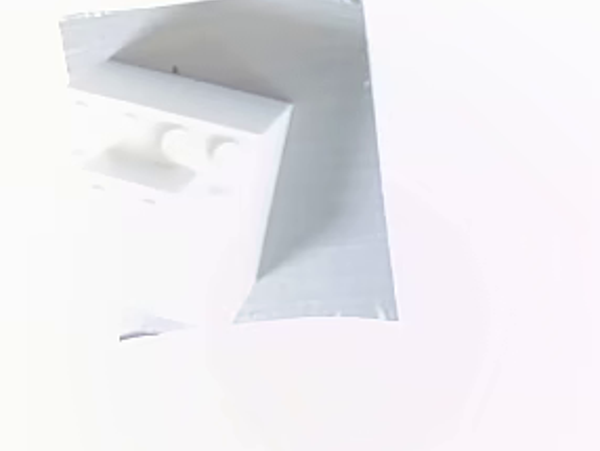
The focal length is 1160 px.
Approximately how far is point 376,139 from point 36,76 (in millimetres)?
60

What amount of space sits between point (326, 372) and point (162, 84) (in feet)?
0.190

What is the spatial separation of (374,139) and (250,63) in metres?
0.024

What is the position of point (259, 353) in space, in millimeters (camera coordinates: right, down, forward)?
(-7, 22, 202)

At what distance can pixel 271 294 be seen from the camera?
0.649 ft

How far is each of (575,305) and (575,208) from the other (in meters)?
0.017

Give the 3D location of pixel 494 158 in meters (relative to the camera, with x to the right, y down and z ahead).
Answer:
(0.031, -0.011, 0.181)

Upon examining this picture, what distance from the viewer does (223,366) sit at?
0.205 meters

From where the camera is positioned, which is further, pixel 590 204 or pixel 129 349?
pixel 129 349

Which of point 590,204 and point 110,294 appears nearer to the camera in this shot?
point 590,204

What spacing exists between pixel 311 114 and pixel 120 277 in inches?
1.84

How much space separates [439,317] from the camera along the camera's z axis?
193 mm

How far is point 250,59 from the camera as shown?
0.185 m

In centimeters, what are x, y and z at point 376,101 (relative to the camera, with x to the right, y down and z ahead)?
(1.2, -2.0, 18.3)

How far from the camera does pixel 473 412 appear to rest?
19.7 centimetres

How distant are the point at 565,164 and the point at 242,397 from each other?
72mm

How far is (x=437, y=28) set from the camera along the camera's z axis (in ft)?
0.578

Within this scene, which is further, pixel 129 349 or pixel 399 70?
pixel 129 349

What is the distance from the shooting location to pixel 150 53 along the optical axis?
0.188 meters

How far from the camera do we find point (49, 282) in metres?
0.207

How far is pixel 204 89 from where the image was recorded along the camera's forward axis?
0.602 ft
